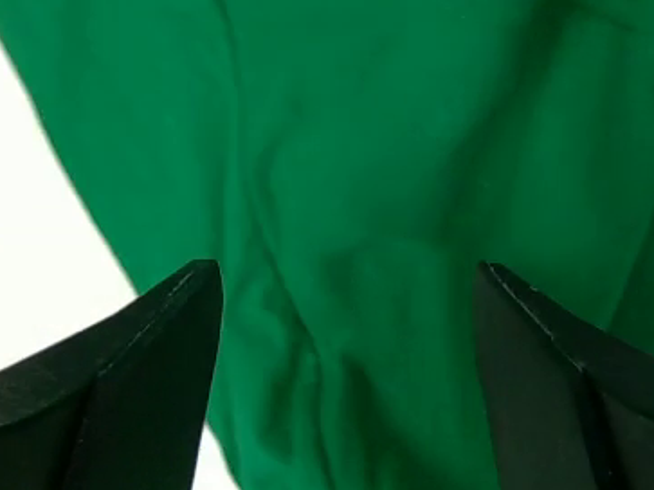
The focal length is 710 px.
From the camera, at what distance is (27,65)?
0.780 feet

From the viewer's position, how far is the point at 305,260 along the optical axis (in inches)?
8.49

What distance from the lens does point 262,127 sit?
20.8cm

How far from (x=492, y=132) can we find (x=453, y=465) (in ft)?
0.328

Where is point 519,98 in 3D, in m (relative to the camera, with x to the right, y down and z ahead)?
(0.049, -0.038, 0.178)

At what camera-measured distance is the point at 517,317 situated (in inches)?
4.29

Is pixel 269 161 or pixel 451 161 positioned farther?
pixel 269 161

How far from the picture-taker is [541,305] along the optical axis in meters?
0.114

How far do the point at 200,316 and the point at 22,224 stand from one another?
173 mm

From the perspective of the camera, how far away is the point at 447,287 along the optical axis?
20.5cm

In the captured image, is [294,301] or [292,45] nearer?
[292,45]

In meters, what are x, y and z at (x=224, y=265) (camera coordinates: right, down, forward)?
(-0.033, 0.006, 0.233)

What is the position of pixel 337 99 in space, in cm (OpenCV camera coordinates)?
(0.3, -4.1, 19.8)

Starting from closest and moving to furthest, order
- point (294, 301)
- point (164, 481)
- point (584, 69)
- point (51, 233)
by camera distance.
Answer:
point (164, 481) < point (584, 69) < point (294, 301) < point (51, 233)

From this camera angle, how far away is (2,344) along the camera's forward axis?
0.310 metres

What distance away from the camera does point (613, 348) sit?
9.5cm

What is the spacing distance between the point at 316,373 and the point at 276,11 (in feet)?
0.363

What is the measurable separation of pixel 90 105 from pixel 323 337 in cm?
10.8

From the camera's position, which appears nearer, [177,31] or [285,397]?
[177,31]

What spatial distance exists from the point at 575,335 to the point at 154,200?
168mm

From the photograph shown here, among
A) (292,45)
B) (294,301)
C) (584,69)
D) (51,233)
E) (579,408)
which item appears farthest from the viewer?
(51,233)

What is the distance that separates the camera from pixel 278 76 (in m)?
0.202
